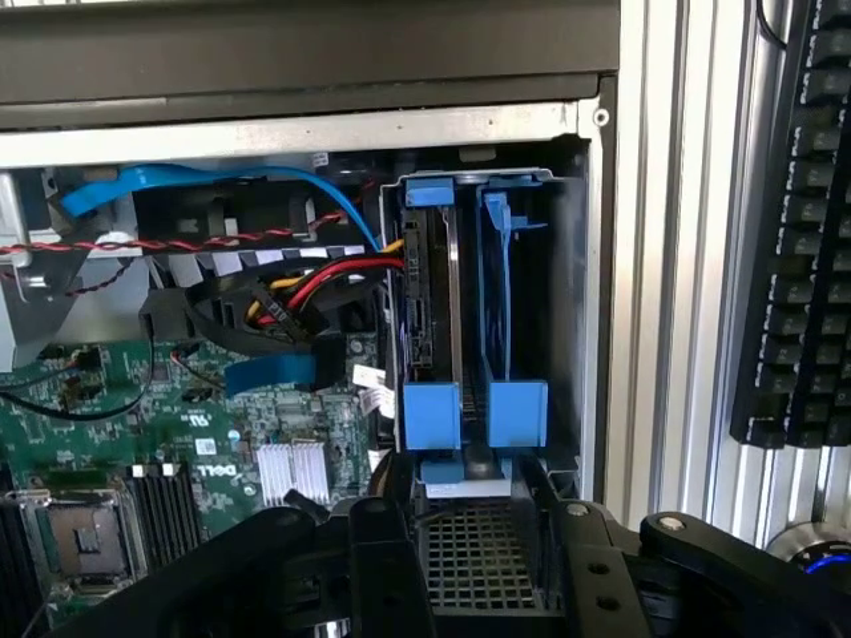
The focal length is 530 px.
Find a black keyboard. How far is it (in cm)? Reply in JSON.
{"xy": [797, 226], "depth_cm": 30.8}
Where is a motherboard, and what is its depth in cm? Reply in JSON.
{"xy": [120, 439], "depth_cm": 35.8}
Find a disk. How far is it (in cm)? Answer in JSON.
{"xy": [428, 306], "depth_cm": 19.5}
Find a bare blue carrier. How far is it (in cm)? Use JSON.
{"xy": [513, 400], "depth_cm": 19.8}
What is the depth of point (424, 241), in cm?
18.9
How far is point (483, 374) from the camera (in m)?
0.218
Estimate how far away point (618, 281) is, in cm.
34.8
